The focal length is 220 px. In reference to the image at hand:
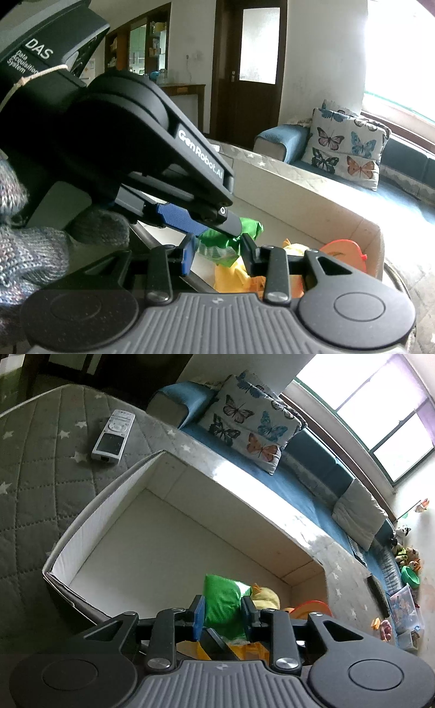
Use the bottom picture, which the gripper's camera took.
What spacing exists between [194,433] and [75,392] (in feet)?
2.92

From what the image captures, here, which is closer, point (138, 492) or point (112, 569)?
point (112, 569)

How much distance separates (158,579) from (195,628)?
4.94 inches

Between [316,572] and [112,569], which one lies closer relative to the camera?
[112,569]

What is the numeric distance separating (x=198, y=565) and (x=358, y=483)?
192.3cm

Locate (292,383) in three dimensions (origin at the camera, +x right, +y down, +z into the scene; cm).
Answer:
(74.4, -153.3, 177.9)

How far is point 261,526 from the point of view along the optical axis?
27.1 centimetres

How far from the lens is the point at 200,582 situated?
24.1 centimetres

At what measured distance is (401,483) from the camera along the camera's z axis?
2.13 meters

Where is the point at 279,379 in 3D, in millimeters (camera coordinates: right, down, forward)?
(473, -1213, 1384)

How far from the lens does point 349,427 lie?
2030mm

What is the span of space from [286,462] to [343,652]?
70.19 inches

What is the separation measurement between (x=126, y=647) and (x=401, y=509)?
3.04m

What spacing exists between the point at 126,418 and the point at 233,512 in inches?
10.54

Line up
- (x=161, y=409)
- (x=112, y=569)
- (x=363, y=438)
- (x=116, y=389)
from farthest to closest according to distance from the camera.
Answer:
(x=363, y=438)
(x=116, y=389)
(x=161, y=409)
(x=112, y=569)

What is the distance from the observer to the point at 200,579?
9.55 inches

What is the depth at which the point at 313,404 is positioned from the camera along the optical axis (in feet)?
6.11

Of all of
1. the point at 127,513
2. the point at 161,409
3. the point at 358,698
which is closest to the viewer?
the point at 358,698

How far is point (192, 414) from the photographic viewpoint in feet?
3.58

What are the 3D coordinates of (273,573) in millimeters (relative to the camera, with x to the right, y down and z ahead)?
(83, 62, 316)

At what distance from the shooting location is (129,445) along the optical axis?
321mm

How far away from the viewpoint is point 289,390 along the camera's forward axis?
1.82 metres
